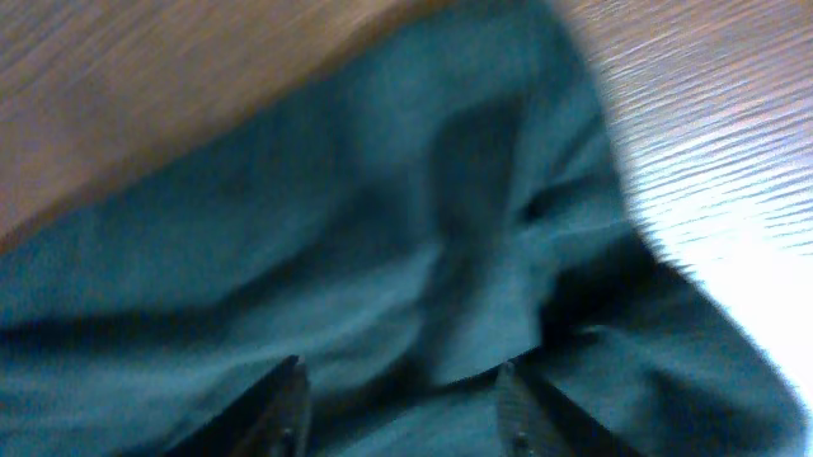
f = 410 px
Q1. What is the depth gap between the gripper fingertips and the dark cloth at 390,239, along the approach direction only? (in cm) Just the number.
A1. 6.1

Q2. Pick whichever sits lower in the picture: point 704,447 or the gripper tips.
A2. point 704,447

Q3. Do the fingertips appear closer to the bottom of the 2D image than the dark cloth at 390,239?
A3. yes

